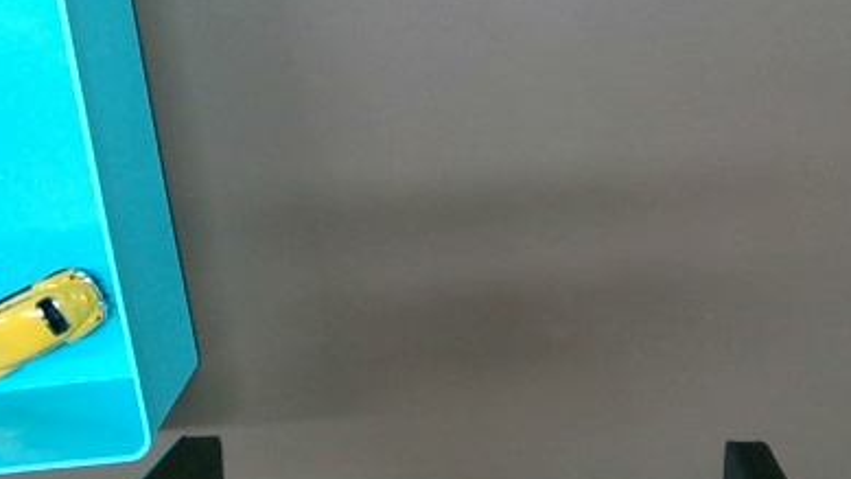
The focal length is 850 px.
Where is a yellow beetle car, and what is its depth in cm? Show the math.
Position in the image: (55, 311)
Opposite edges: (12, 295), (42, 356)
Span in the image = sqrt((42 - 12)^2 + (356 - 295)^2) = 68 px
True span: about 4.4 cm
Depth = focal length * true span / span in the image = 850 * 4.4 / 68 = 55.0 cm
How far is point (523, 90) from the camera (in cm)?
56.1
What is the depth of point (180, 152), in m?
0.562
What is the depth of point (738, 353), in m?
0.596
